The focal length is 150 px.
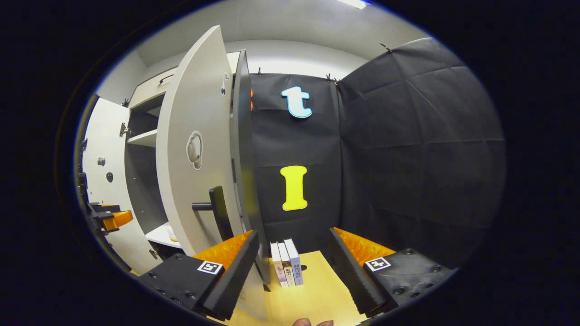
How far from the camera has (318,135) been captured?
961mm

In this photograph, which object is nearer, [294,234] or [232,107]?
[232,107]

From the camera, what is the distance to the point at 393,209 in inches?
21.66

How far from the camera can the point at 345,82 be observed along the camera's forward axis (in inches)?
32.88

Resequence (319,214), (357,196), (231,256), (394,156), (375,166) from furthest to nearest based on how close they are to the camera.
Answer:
(319,214) → (357,196) → (375,166) → (394,156) → (231,256)

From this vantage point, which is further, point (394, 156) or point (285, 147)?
point (285, 147)

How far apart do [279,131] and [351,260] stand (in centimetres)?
89.6

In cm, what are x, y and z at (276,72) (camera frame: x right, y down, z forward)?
(-11.3, -84.0, 90.6)

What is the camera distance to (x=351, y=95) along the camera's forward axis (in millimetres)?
810

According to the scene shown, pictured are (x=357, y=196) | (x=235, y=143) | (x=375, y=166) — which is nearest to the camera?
(x=235, y=143)

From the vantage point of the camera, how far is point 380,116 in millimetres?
610

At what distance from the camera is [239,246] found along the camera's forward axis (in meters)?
0.103

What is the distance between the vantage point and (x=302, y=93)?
931 millimetres

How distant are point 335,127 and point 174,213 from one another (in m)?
1.064

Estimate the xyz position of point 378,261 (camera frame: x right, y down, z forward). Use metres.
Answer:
(0.057, 0.069, 0.061)

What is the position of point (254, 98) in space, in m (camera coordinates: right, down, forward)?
(-0.243, -0.522, 0.852)

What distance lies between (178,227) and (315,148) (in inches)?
36.49

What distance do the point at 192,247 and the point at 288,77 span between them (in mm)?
1200

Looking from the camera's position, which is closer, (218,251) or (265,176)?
(218,251)

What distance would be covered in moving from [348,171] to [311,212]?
40.1 centimetres

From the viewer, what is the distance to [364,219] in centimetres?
75.2

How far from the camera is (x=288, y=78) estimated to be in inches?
36.17

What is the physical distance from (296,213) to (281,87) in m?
1.012
